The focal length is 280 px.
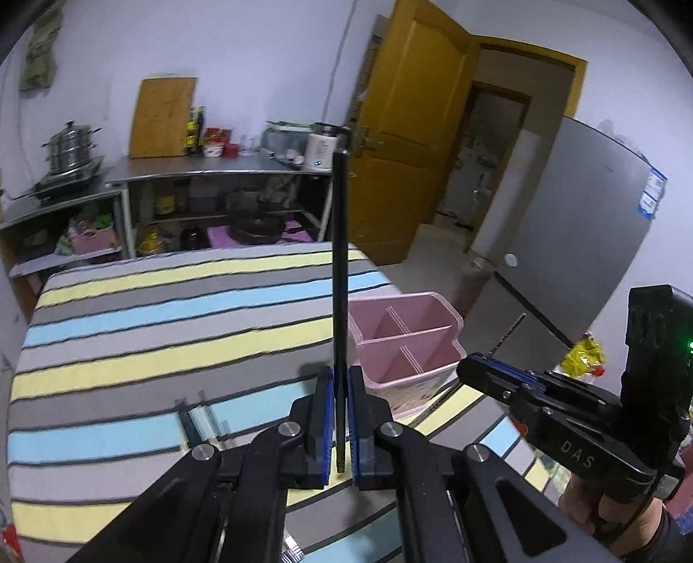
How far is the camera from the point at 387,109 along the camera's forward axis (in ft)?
4.442

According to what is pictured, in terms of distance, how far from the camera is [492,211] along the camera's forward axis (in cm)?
270.9

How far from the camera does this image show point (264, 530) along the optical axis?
38 millimetres

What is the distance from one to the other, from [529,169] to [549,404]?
2995 mm

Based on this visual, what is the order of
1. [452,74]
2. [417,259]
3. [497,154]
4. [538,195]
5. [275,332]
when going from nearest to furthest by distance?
[275,332]
[538,195]
[452,74]
[417,259]
[497,154]

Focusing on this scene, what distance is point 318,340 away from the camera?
16.98 inches

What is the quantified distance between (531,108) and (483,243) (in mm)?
1668

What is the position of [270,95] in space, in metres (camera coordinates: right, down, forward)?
(-0.421, -1.076, 1.295)

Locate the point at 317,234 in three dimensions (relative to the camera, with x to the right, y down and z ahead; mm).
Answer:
(-164, -272, 1577)

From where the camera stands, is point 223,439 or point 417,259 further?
point 417,259

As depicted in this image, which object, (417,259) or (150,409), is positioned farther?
(417,259)

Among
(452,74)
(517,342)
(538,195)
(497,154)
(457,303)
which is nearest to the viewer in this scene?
(538,195)

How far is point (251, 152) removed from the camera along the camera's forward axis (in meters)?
1.397

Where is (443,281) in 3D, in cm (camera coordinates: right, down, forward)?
(82.4, -0.5, 227.6)

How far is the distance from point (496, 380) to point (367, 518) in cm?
22.3

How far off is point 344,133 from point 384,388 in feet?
4.214

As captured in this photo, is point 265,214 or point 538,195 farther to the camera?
point 265,214

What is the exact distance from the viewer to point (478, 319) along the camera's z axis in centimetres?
119.1

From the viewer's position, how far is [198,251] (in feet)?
1.798

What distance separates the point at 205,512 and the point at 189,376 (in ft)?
1.086

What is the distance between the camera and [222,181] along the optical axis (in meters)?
1.391

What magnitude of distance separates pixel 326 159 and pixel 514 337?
1.188m

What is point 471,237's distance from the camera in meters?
3.004
